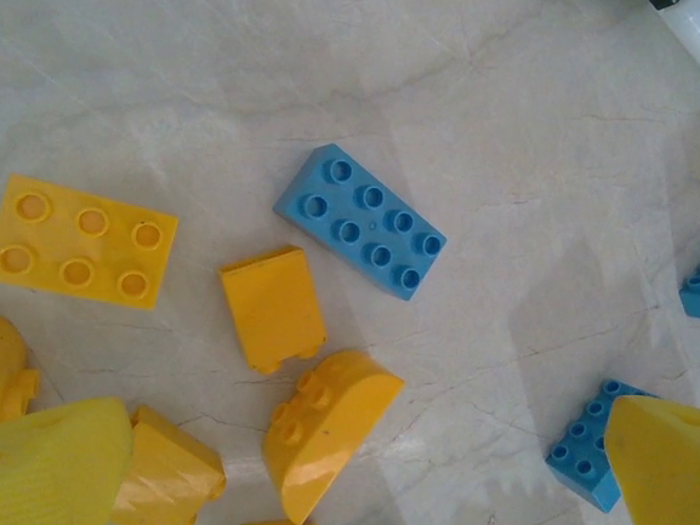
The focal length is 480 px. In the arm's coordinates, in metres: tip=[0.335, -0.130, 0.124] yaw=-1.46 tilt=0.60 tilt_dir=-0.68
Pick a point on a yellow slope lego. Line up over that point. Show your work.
Yellow slope lego: at (271, 307)
Going straight down, the gripper lands at: (260, 328)
Error right in the image: about 0.004 m
Error up in the image: about 0.008 m
Image right, in the arm's axes = (cos(yaw), sin(yaw)) = (cos(-1.46), sin(-1.46)) = (0.111, -0.994)
Image up, in the arm's axes = (-sin(yaw), cos(yaw)) = (0.994, 0.111)
Move = error right * image right + error up * image up = 0.004 * (0.111, -0.994) + 0.008 * (0.994, 0.111) = (0.008, -0.003) m
Target = tip + move = (0.335, -0.130) + (0.008, -0.003) = (0.343, -0.133) m
Distance to move = sqrt(0.008^2 + (-0.003)^2) = 0.009 m
Already lined up (within 0.02 m)? 0.009 < 0.02, so yes
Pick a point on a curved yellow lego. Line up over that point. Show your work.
Curved yellow lego: at (326, 429)
Going straight down, the gripper lands at: (260, 328)
Error right in the image: about 0.020 m
Error up in the image: about -0.035 m
Image right, in the arm's axes = (cos(yaw), sin(yaw)) = (cos(-1.46), sin(-1.46)) = (0.111, -0.994)
Image up, in the arm's axes = (-sin(yaw), cos(yaw)) = (0.994, 0.111)
Move = error right * image right + error up * image up = 0.020 * (0.111, -0.994) + (-0.035) * (0.994, 0.111) = (-0.033, -0.024) m
Target = tip + move = (0.335, -0.130) + (-0.033, -0.024) = (0.302, -0.154) m
Distance to move = sqrt((-0.033)^2 + (-0.024)^2) = 0.041 m
Already lined up (within 0.02 m)? 0.041 >= 0.02, so no
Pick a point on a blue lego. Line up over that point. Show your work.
Blue lego: at (359, 221)
Going straight down, the gripper lands at: (260, 328)
Error right in the image: about 0.039 m
Error up in the image: about 0.039 m
Image right, in the arm's axes = (cos(yaw), sin(yaw)) = (cos(-1.46), sin(-1.46)) = (0.111, -0.994)
Image up, in the arm's axes = (-sin(yaw), cos(yaw)) = (0.994, 0.111)
Move = error right * image right + error up * image up = 0.039 * (0.111, -0.994) + 0.039 * (0.994, 0.111) = (0.043, -0.034) m
Target = tip + move = (0.335, -0.130) + (0.043, -0.034) = (0.378, -0.164) m
Distance to move = sqrt(0.043^2 + (-0.034)^2) = 0.055 m
Already lined up (within 0.02 m)? 0.055 >= 0.02, so no
